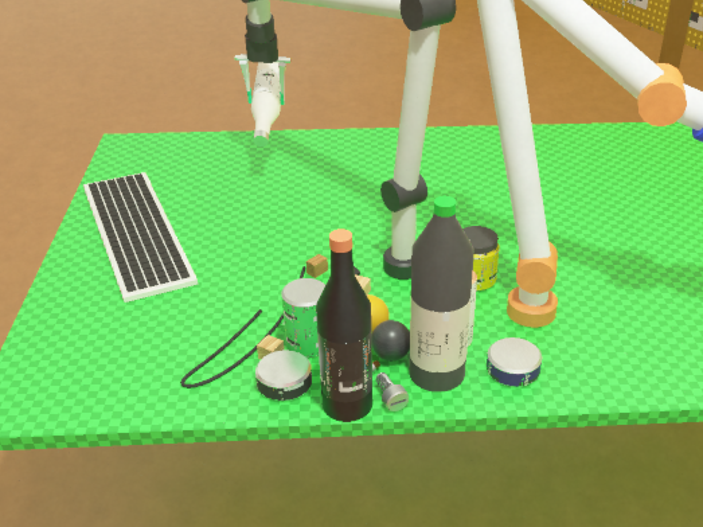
distance camera pixel x=118, y=139
Answer in feet.
Approximately 6.6 feet

Between pixel x=319, y=256 and the bottle near x=265, y=101, how far is it? Answer in feet.
Approximately 1.3 feet

Find the depth of the ball near x=391, y=340. Answer in feet.
Approximately 4.3 feet

Measure how far the can near x=284, y=375 and the keyboard near x=139, y=237 are from each other. Answer in feet.
Approximately 1.7 feet

Estimate how far pixel x=519, y=71 lies from the ball near x=391, y=340 in the physical scene. Answer in feet.
Approximately 1.4 feet

Can you tell how far the keyboard near x=139, y=237 is from the camera? Answer in feet.
Approximately 5.4 feet

Not the pixel distance, the real one: how far is pixel x=307, y=327 from pixel x=118, y=139? Answer in feet.
Approximately 3.0 feet

depth of the can near x=284, y=375
Answer in feet.
Approximately 4.2 feet

